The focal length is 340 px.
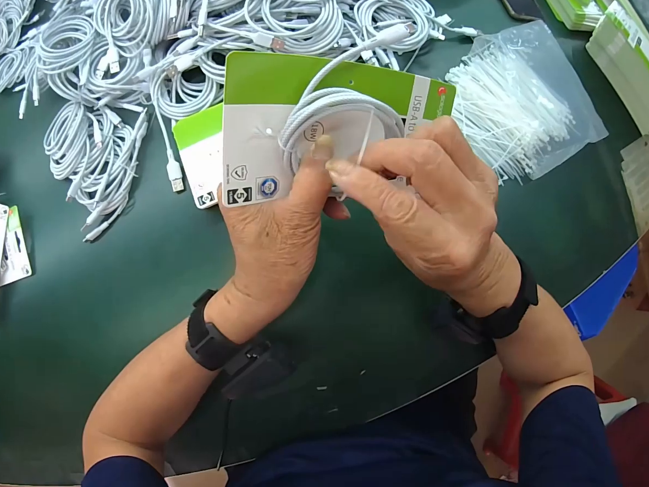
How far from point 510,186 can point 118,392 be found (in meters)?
0.456

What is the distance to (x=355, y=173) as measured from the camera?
7.53 inches

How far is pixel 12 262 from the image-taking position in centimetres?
31.7

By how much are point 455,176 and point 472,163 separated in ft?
0.067

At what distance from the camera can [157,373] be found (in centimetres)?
24.8

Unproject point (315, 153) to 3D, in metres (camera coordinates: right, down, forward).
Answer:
(-0.005, -0.059, 0.217)

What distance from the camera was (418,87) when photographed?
0.229 m

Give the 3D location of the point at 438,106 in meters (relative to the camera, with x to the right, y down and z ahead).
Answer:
(0.092, -0.106, 0.243)

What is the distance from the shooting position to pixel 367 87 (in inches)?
8.48

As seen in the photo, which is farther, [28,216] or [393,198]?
[28,216]

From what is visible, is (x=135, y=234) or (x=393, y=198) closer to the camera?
(x=393, y=198)

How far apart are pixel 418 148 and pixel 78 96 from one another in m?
0.391

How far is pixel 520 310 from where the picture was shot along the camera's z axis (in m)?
0.255

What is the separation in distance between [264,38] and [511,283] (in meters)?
0.322

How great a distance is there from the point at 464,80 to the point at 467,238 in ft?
0.867

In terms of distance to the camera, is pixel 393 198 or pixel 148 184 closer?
pixel 393 198

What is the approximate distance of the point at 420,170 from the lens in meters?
0.173

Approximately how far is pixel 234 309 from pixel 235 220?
0.067 m

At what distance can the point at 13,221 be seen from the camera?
31.2 centimetres

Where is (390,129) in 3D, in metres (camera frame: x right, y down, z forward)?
(0.042, -0.069, 0.197)

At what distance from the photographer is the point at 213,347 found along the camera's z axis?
0.808 feet
